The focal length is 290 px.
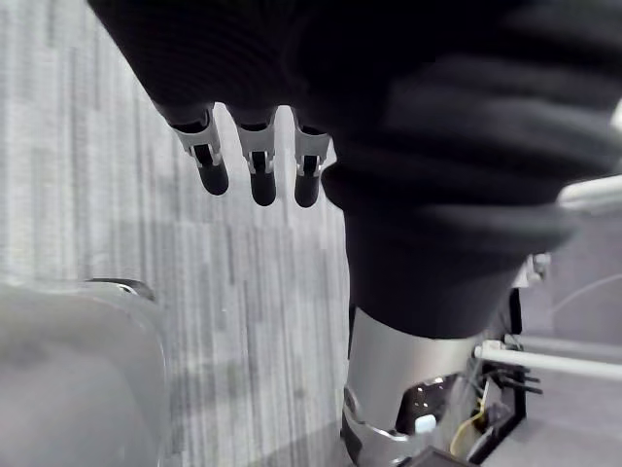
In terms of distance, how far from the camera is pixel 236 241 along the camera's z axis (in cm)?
70.9

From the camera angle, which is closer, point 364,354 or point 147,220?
point 364,354

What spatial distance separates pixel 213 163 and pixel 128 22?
96mm

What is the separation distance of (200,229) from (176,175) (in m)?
0.124

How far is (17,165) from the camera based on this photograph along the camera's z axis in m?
0.481

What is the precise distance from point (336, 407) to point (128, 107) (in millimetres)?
912

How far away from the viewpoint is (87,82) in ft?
1.789

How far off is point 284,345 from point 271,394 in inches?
4.69

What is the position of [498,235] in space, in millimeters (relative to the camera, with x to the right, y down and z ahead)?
(38, -1, 62)

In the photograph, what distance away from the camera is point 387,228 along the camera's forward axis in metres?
0.067

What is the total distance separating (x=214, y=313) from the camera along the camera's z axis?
2.181 ft

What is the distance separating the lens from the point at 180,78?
0.245ft

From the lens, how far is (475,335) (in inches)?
3.34

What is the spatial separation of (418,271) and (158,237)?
63.8 cm

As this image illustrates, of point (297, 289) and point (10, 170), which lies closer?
point (10, 170)

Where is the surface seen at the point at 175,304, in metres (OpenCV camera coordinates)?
(-0.300, 0.130, 0.614)

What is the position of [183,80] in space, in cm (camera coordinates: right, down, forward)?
(-3.5, -4.1, 7.5)

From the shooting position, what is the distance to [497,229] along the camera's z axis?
6.1 cm

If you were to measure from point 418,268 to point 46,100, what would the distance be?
2.333 feet

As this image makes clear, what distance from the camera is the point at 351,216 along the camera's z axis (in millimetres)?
73

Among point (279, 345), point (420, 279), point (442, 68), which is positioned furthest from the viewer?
point (279, 345)

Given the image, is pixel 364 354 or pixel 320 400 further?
pixel 320 400

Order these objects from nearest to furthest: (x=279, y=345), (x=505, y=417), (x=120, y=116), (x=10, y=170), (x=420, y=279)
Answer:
1. (x=420, y=279)
2. (x=10, y=170)
3. (x=120, y=116)
4. (x=279, y=345)
5. (x=505, y=417)
